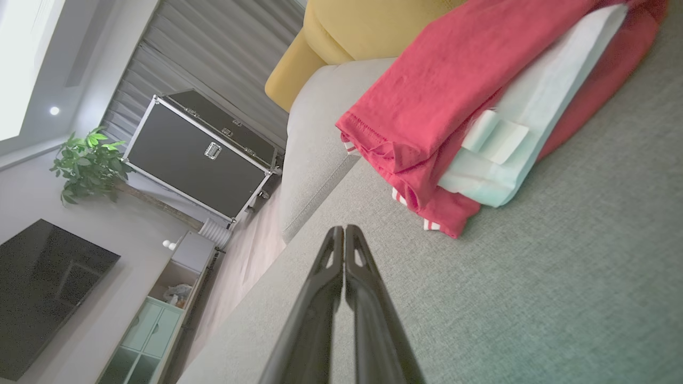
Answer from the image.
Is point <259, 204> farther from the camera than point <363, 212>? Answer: yes
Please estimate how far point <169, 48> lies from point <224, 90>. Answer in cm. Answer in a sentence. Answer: Measured point to point, point <169, 48> and point <224, 90> are 71 centimeters apart.
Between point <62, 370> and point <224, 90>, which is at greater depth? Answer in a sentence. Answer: For point <62, 370> versus point <224, 90>, the deeper object is point <224, 90>.
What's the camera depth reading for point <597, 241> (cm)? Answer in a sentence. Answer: From the viewpoint of this photo, point <597, 241> is 12 centimeters away.
